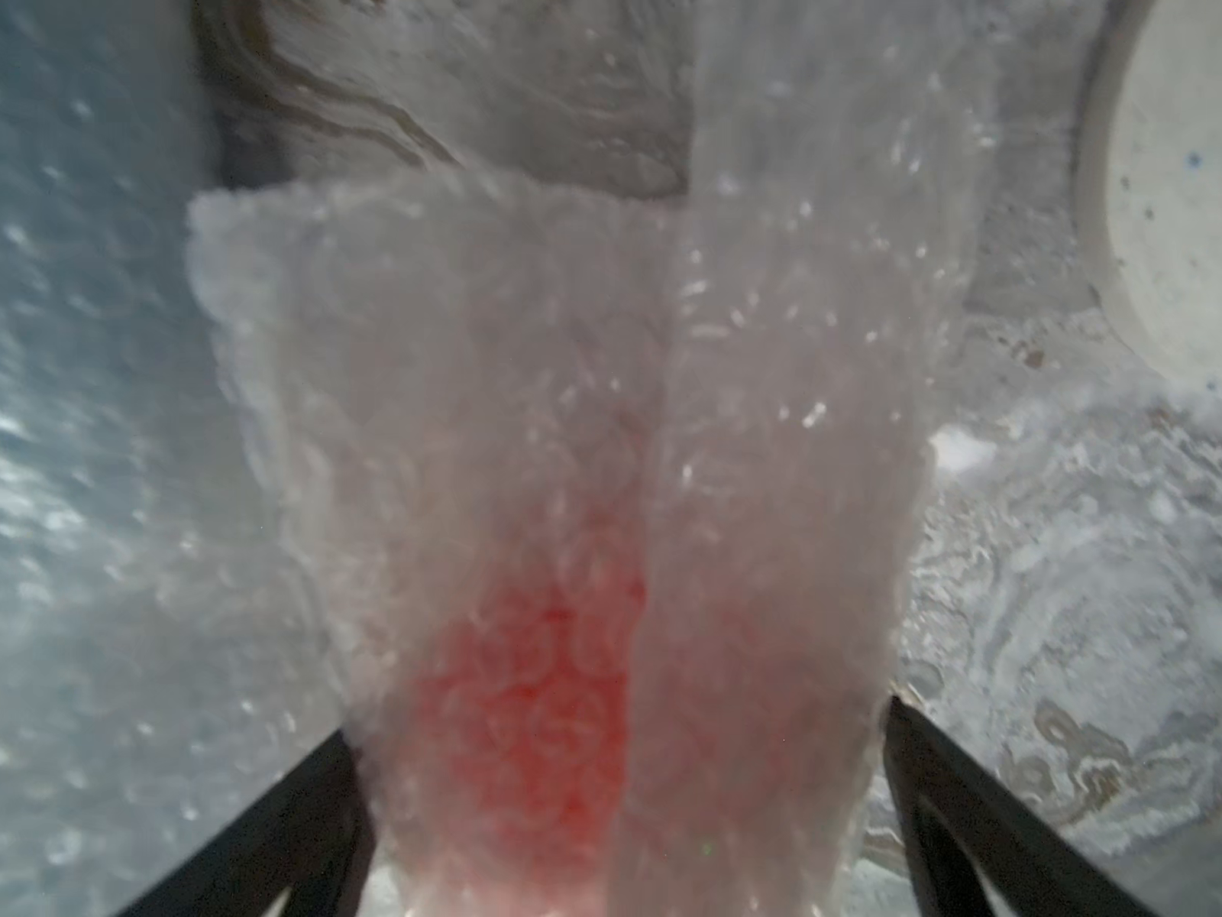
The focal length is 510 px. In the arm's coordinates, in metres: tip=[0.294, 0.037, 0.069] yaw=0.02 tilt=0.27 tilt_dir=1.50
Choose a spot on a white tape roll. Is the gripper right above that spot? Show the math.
White tape roll: pixel (1205, 239)
Going straight down, the gripper lands at: (651, 589)
Error right in the image ≈ 0.138 m
Error up in the image ≈ 0.092 m
Image right, in the arm's axes = (cos(yaw), sin(yaw)) = (cos(0.02), sin(0.02)) = (1.000, 0.020)
Image up, in the arm's axes = (-sin(yaw), cos(yaw)) = (-0.020, 1.000)
Move = error right * image right + error up * image up = 0.138 * (1.000, 0.020) + 0.092 * (-0.020, 1.000) = (0.136, 0.095) m
Target = tip + move = (0.294, 0.037) + (0.136, 0.095) = (0.430, 0.132) m
Distance to move = sqrt(0.136^2 + 0.095^2) = 0.166 m
Lined up (within 0.02 m)? 0.166 >= 0.02, so no
